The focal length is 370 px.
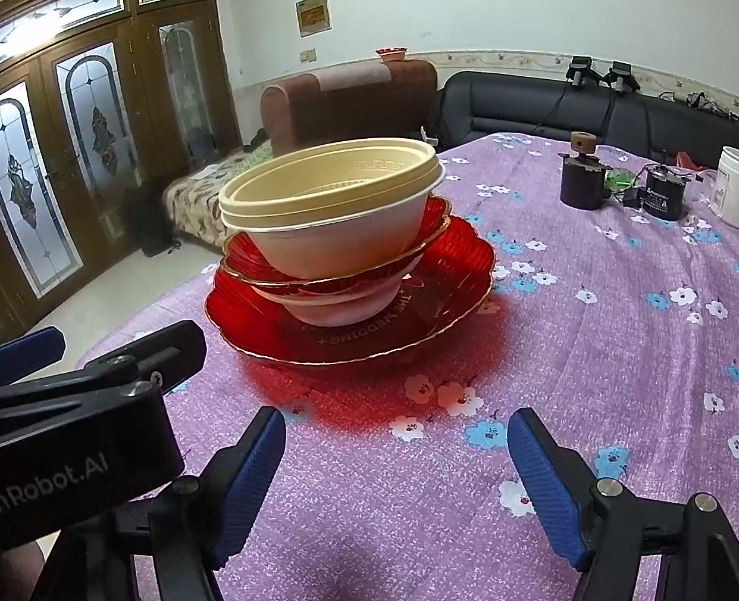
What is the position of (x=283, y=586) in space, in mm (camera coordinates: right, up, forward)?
(-40, -123, 120)

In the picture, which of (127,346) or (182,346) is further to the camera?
(182,346)

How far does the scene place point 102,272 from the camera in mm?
2413

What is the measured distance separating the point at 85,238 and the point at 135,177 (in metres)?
0.641

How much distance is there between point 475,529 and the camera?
137 mm

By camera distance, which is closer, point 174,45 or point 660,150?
point 660,150

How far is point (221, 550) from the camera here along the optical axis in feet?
0.184

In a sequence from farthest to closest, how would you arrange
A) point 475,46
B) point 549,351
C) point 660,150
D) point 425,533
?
1. point 475,46
2. point 660,150
3. point 549,351
4. point 425,533

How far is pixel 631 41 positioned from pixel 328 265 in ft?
5.826

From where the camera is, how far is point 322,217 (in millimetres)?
171

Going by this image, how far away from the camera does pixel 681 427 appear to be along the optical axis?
0.147 metres

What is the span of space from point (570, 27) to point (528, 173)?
1396 mm

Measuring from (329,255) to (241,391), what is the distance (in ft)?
0.350

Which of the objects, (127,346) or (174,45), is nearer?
(127,346)

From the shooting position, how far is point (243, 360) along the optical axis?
0.813 feet

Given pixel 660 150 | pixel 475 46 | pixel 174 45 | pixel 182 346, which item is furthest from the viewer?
pixel 174 45

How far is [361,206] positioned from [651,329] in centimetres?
23.1

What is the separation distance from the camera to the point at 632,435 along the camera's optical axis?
15.7cm

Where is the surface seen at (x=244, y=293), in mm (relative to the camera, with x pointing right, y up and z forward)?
(-94, 6, 264)

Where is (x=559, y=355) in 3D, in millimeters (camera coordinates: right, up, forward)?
(124, -36, 215)

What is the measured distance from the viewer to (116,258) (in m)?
2.488

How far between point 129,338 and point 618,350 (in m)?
0.394

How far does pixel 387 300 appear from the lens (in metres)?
0.248
